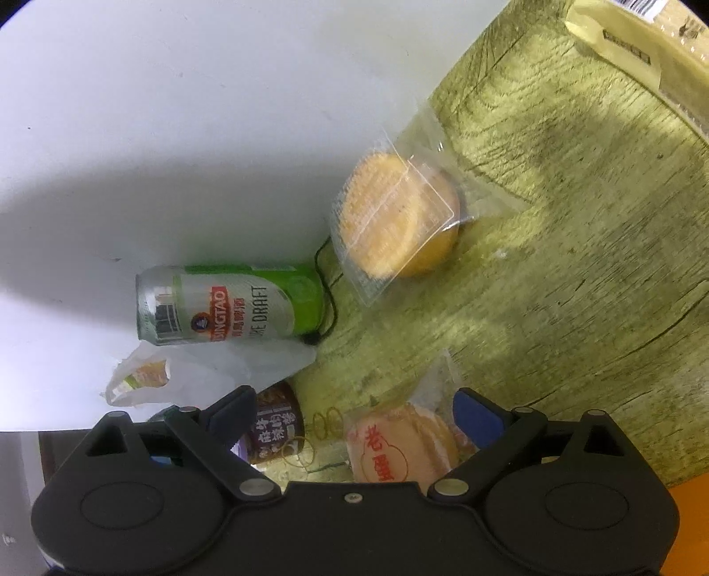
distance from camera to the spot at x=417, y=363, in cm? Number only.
20.4
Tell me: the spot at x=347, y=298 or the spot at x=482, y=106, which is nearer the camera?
spot at x=482, y=106
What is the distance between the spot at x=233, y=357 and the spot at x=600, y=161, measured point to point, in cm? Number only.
28.4
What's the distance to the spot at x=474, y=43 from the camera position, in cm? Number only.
14.0
